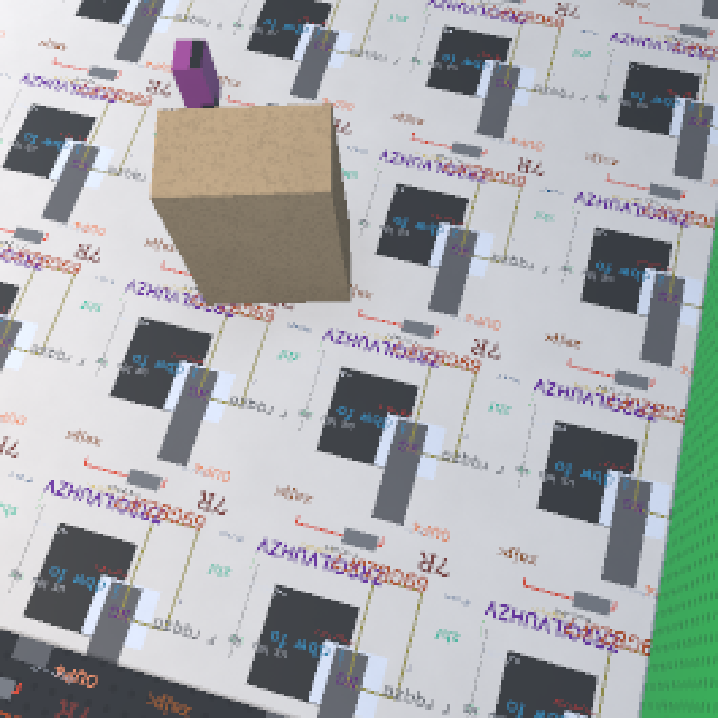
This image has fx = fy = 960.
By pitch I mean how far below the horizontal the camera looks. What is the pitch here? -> about 71°
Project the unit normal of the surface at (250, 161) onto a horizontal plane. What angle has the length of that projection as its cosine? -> about 90°
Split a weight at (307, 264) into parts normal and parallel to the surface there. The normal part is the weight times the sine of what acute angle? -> about 0°
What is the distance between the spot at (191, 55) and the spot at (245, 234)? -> about 0.198m
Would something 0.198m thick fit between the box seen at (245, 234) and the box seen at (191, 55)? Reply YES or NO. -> NO
